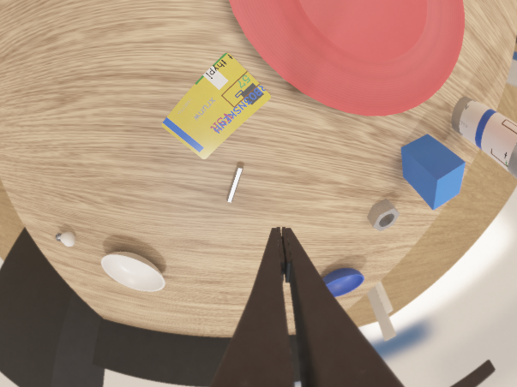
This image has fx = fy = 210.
Prompt: How far away from the viewer does the bottle sit?
Response: ~13.3 cm

Prompt: In which direction and by how much should the end effector translate sideways to align with the card?
Response: Left: 5.0 cm

Prompt: What lateral correction lines the TCP up with the nut?
Response: Right: 14.1 cm

Prompt: In this image, is the bowl seen at <133, 270> less than 20 cm from the tips of the fingers? Return a boolean.
Response: False

Prompt: In the approach direction, what's the distance between the fingertips and the plate seen at <356, 39>?
Response: ~6.0 cm

Prompt: After going 7 cm forward, am I still short of the nut? Return a boolean.
Response: True

Prompt: Question for the scene: gripper goes 9 cm ahead in its facing direction — is the bowl seen at <344, 282> still beyond it? Return a boolean.
Response: True

